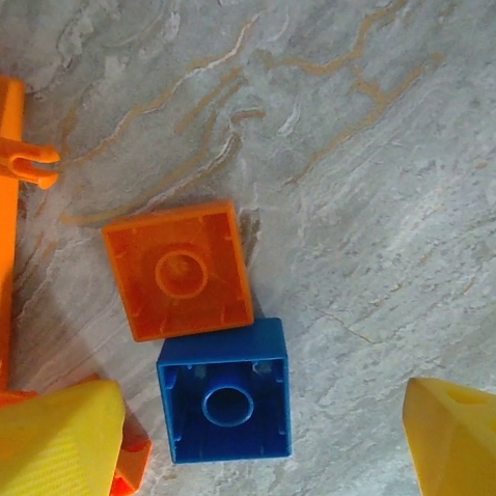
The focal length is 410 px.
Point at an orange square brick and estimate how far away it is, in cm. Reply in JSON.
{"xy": [180, 269], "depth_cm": 10.3}
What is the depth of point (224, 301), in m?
0.105
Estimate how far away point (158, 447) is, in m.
0.134
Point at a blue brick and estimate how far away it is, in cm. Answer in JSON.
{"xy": [224, 389], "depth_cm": 10.9}
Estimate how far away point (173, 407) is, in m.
0.104
